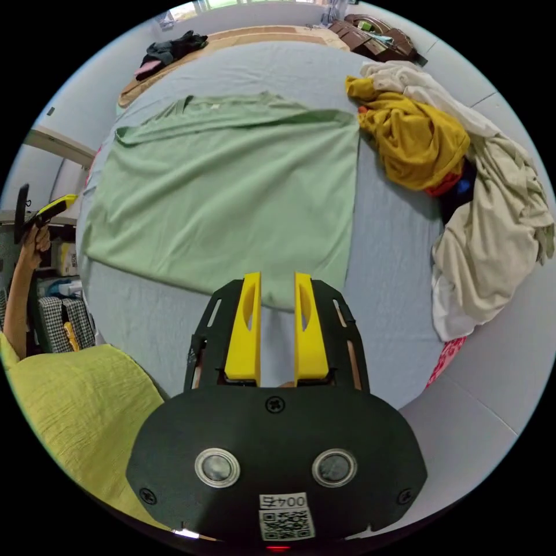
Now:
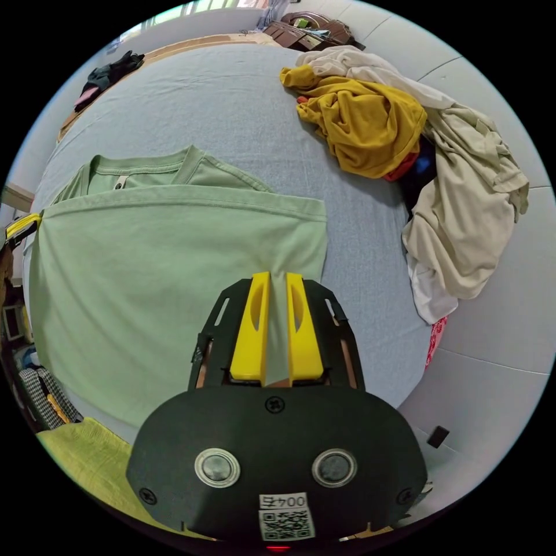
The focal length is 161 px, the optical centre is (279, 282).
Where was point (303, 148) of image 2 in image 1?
[357, 153]
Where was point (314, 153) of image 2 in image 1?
[365, 159]
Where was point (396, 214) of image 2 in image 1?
[431, 226]
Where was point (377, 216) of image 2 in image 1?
[411, 224]
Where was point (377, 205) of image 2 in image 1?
[414, 214]
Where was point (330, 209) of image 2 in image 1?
[370, 209]
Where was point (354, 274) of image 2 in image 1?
[380, 268]
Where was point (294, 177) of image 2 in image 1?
[344, 178]
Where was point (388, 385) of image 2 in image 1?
[389, 384]
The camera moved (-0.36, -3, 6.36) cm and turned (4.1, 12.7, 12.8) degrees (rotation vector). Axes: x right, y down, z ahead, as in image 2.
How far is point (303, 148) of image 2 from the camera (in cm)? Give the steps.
Match in image 1: (357, 153)
Lens distortion: too large to triangulate
Depth by eye: about 23.9 cm
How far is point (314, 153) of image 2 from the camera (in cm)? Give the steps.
Match in image 1: (365, 159)
Lens distortion: too large to triangulate
Depth by eye: about 24.4 cm
